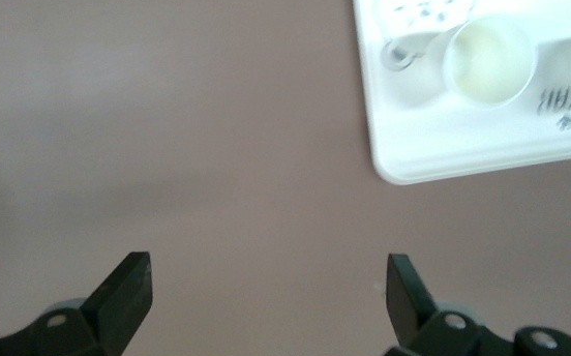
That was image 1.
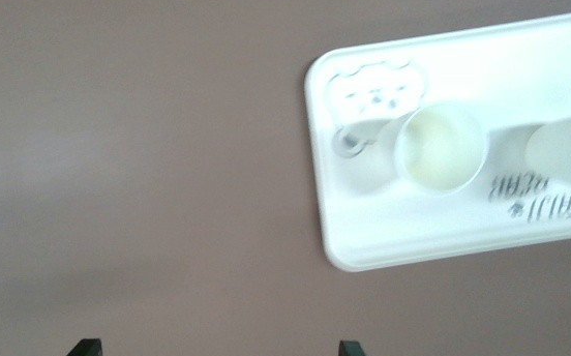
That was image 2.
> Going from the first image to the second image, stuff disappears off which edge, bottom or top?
bottom
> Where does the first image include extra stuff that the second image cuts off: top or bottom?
bottom
